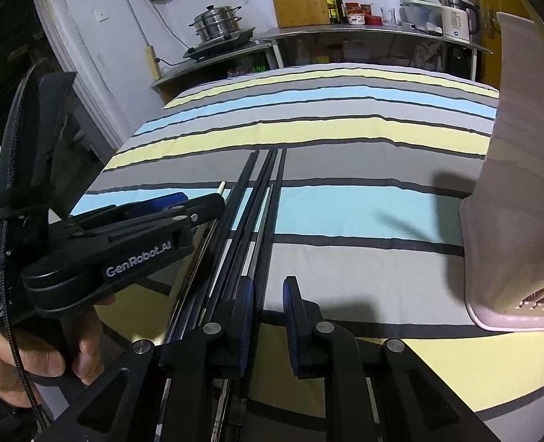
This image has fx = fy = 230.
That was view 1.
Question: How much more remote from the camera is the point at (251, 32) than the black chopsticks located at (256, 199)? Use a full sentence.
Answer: Taking the black chopsticks located at (256, 199) as the reference, the point at (251, 32) is farther away by 85.3 cm.

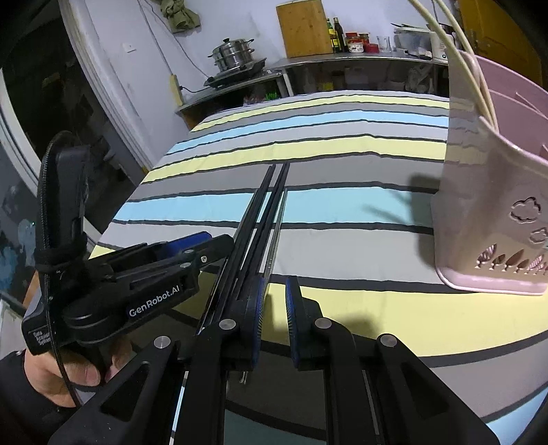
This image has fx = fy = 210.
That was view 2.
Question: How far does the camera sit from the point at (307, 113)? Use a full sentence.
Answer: Looking through the camera, the point at (307, 113) is about 35.9 cm away.

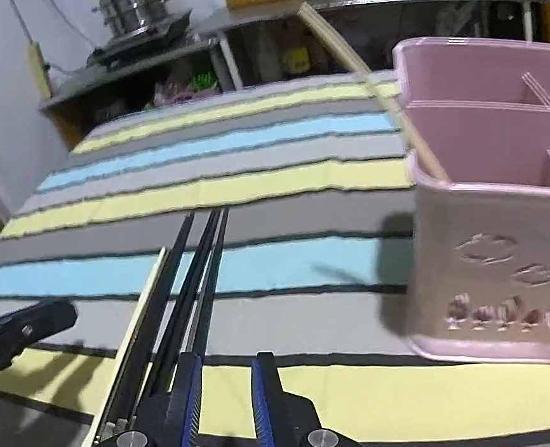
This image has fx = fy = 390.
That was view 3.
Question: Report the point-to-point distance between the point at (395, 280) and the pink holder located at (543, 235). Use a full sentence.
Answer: The vector from the point at (395, 280) to the pink holder located at (543, 235) has a length of 12.3 cm.

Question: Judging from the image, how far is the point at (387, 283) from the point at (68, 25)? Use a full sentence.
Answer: A straight line from the point at (387, 283) to the point at (68, 25) would be 179.9 cm long.

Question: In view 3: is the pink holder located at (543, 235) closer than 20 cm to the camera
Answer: Yes.

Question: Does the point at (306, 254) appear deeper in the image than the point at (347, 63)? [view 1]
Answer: No.

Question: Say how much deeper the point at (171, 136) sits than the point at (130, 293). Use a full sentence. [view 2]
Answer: Compared with the point at (130, 293), the point at (171, 136) is farther from the lens by 111.5 cm.

